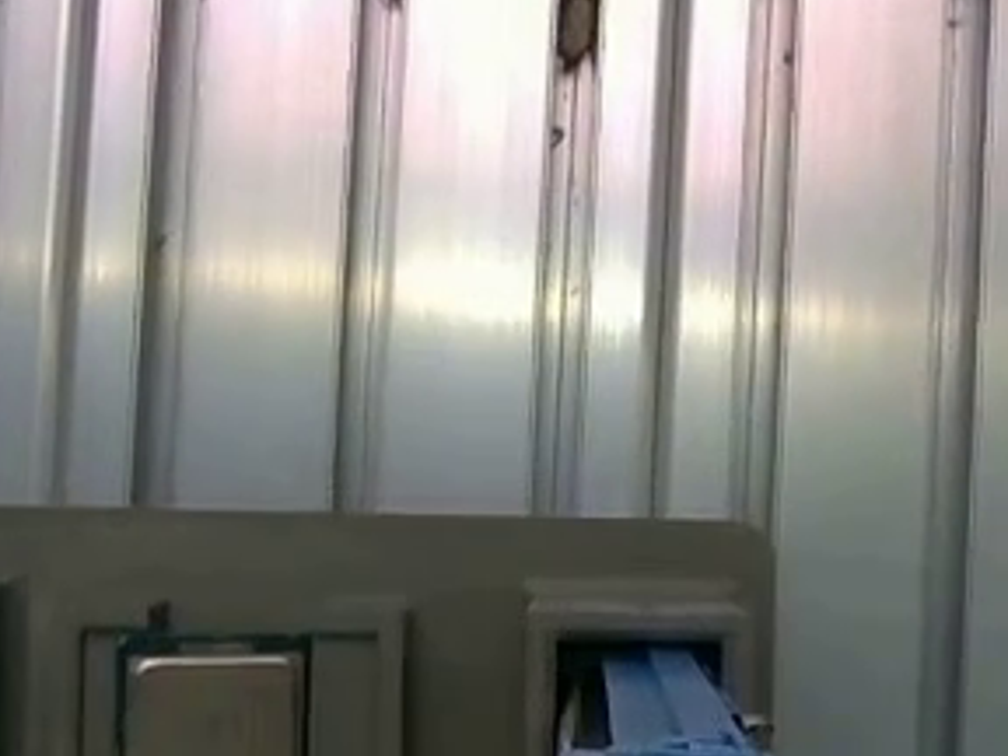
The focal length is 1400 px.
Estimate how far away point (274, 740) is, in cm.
26.2
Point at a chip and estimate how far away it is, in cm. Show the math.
Position in the image: (208, 733)
Edge pixels: (124, 733), (302, 733)
Size in pixels = 302 - 124 = 178 px
Real size ≈ 3.2 cm
Distance = focal length × real size / size in pixels = 1400 × 3.2 / 178 = 25.2 cm
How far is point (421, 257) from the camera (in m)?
0.280
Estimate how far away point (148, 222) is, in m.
0.280
